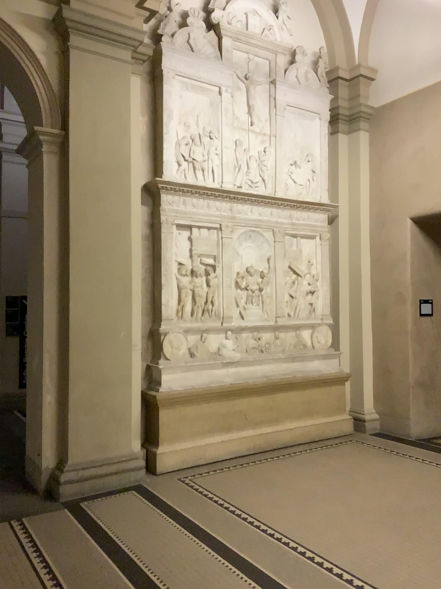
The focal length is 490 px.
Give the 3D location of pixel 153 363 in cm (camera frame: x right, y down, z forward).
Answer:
(-66, 76, 493)

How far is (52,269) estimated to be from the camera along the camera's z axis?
4.43 meters

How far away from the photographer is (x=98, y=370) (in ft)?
14.6

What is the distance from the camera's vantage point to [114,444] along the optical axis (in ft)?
14.8

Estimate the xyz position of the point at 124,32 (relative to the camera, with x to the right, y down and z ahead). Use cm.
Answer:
(-89, -237, 457)

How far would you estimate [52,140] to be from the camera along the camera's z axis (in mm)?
4406

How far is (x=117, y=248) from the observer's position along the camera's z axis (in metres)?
4.59

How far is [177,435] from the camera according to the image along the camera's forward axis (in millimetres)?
4902

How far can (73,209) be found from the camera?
14.4ft

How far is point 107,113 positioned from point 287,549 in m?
3.91

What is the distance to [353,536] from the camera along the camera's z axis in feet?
11.2

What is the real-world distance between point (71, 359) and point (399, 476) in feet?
10.4

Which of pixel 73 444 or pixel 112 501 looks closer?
pixel 112 501

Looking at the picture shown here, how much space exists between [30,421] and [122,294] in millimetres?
1378

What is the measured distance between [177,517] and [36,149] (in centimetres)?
334

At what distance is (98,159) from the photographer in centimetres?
451

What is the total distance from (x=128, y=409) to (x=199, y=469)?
92cm

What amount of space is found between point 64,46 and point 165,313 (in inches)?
103

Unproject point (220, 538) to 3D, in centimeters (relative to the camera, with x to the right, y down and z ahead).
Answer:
(1, 172, 338)
